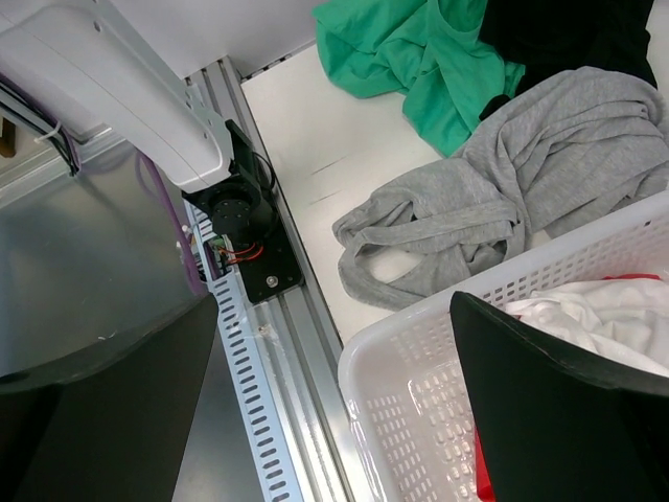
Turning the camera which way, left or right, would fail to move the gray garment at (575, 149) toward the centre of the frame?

Left.

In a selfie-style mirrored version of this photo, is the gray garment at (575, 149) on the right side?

No.

